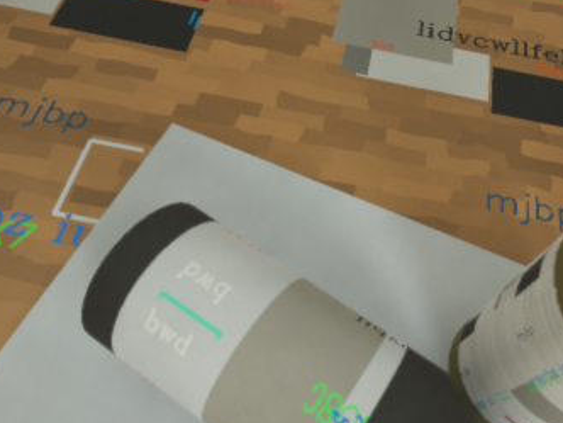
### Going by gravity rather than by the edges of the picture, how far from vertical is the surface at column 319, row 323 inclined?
approx. 66 deg

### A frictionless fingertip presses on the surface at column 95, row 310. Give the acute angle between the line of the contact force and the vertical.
approx. 52 deg

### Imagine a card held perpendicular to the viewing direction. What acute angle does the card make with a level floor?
approx. 31 deg

